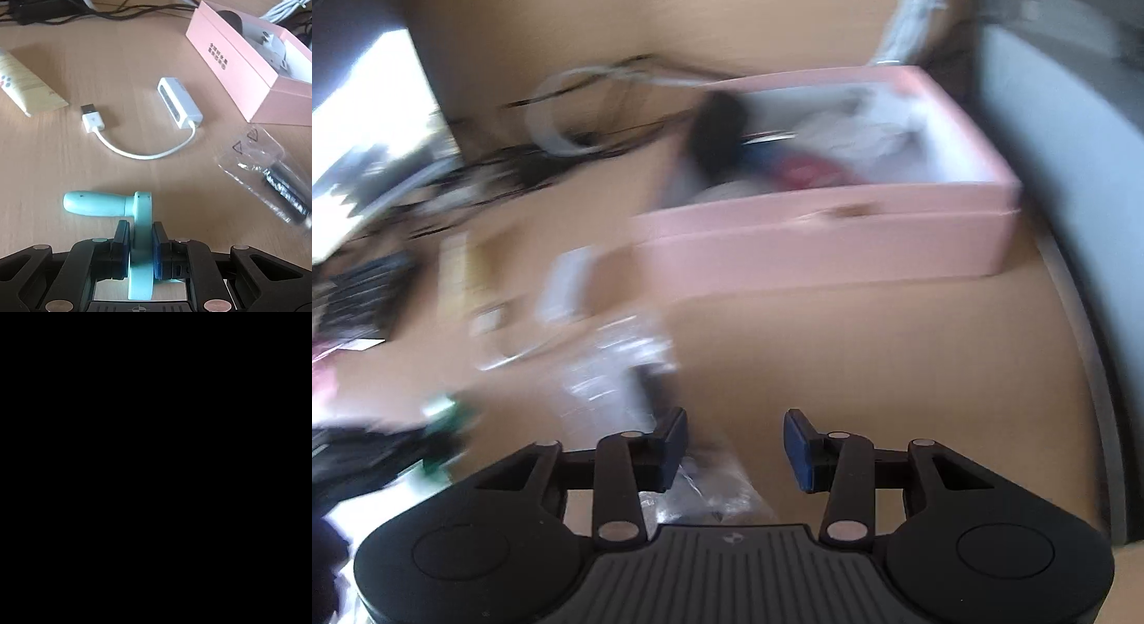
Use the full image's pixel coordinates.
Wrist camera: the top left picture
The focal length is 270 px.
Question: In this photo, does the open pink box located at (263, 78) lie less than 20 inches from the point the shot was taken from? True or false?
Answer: true

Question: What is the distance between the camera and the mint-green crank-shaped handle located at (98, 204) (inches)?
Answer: approx. 6.5 inches

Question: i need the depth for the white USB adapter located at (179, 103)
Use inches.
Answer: approx. 9.7 inches

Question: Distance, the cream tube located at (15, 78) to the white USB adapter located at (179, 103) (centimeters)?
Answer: approx. 15.1 centimeters

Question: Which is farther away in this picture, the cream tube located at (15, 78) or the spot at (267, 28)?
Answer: the spot at (267, 28)

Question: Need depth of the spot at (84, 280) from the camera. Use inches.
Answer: approx. 2.8 inches

